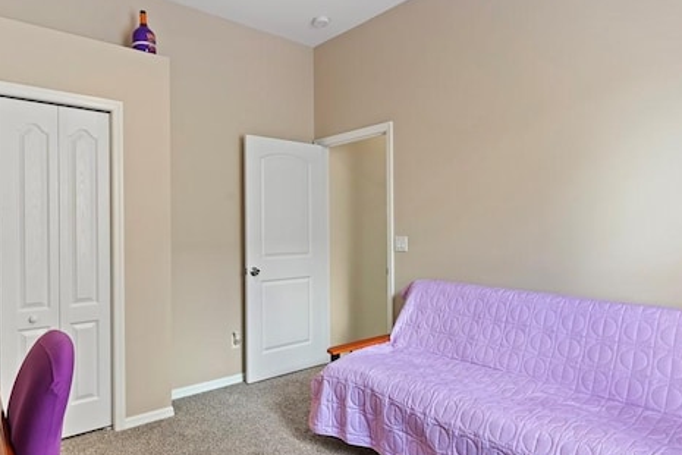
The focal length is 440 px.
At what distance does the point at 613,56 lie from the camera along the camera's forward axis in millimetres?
2319

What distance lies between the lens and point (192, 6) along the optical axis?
3.23 metres

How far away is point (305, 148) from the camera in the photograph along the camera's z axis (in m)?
3.82

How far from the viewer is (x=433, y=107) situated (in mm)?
3111

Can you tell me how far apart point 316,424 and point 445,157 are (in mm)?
1863

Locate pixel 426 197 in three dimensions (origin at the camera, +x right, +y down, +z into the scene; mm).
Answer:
(580, -210, 3156)

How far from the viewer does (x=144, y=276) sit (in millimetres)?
2715

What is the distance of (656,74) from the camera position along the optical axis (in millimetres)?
2197

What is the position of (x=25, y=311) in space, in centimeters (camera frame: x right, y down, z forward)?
(-173, 46, 229)

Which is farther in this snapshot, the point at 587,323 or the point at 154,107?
the point at 154,107

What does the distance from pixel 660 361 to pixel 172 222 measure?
2873 millimetres

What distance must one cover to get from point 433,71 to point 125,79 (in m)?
2.03

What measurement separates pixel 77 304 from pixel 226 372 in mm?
1345

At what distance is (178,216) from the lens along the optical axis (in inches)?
125

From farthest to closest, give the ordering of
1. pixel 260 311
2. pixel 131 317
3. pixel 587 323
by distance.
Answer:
pixel 260 311 → pixel 131 317 → pixel 587 323

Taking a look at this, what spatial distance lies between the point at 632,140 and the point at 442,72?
4.07 ft

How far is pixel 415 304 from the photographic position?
292 cm

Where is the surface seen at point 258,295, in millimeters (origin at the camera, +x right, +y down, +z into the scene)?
(-665, 545, 3497)

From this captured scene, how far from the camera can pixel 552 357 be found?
2257mm

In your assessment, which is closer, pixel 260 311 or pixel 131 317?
pixel 131 317

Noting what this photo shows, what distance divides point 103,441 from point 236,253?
1.55 m

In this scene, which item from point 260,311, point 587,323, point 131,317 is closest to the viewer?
point 587,323
